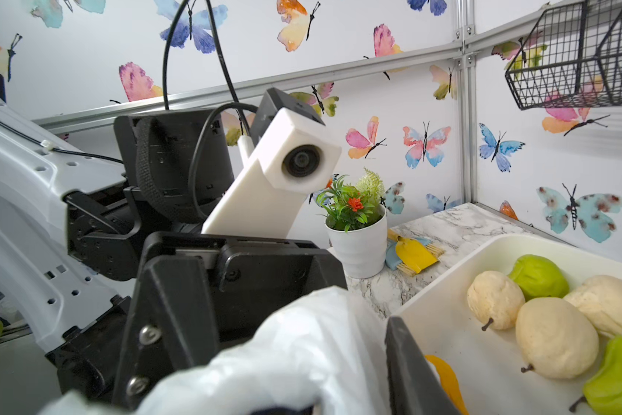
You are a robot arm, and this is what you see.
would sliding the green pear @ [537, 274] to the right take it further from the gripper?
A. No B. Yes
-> B
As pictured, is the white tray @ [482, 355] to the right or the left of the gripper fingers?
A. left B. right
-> B
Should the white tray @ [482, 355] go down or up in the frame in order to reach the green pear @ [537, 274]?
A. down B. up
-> B
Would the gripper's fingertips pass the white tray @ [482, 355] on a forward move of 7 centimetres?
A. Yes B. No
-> B
